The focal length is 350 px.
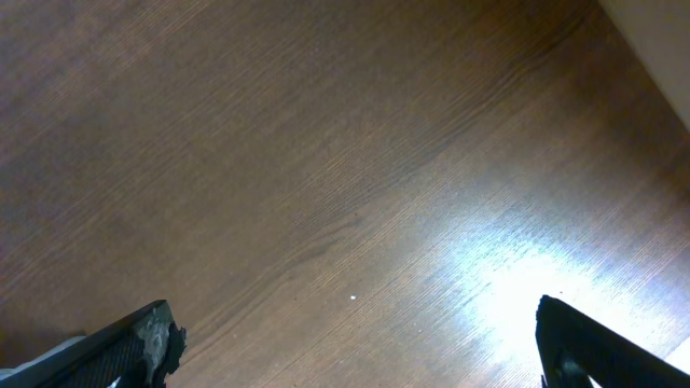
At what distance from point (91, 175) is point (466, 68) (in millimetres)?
414

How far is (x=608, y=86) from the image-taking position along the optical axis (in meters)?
0.407

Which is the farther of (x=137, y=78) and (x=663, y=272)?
(x=663, y=272)

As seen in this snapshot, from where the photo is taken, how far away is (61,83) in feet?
1.143

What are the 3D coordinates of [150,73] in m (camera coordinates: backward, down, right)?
(-0.356, -0.122, -0.196)

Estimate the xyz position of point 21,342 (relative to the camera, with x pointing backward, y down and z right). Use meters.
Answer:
(-0.349, 0.150, -0.323)

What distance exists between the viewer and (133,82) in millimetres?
355

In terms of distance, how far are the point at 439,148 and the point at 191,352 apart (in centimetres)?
34.6

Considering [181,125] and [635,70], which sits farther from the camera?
[635,70]

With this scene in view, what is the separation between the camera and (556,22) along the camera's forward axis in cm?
39.9

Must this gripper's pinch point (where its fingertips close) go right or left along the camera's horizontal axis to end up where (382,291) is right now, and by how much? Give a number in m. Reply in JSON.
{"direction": "right", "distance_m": 0.045}

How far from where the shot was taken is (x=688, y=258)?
42.3cm

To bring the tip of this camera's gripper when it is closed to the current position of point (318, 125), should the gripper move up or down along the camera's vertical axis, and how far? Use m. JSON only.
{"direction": "up", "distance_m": 0.107}

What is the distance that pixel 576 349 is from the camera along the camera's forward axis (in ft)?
0.239

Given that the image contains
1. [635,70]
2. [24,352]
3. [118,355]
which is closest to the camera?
[118,355]

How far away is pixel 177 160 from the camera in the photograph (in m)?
0.361

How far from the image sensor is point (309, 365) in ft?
1.247

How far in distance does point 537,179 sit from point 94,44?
497mm

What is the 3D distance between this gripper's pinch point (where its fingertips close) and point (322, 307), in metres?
0.300

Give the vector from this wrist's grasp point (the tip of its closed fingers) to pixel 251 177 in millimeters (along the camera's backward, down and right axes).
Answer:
(-274, -51, -95)

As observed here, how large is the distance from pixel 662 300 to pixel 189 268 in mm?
554

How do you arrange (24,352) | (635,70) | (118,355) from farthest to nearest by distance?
(635,70) → (24,352) → (118,355)

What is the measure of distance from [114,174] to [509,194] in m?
0.426

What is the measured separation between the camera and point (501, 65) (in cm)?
39.4

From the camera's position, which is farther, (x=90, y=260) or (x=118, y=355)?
(x=90, y=260)

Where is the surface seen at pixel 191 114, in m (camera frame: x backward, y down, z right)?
(-0.361, -0.081, -0.156)

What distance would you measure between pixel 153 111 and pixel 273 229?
0.565 ft
